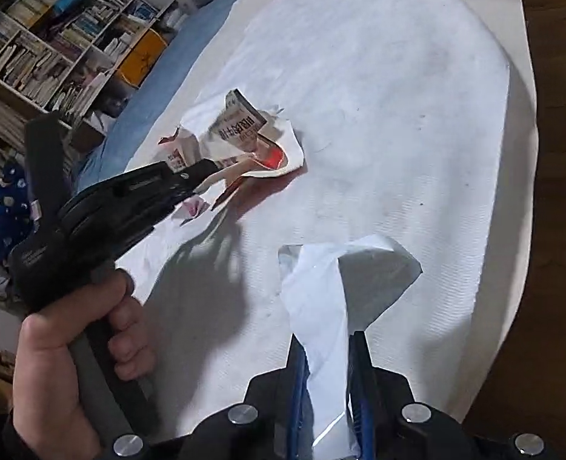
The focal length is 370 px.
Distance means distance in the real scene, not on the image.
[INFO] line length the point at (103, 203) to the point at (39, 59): 2726 mm
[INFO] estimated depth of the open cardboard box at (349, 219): No open cardboard box in view
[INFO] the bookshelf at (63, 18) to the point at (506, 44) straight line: 3006 mm
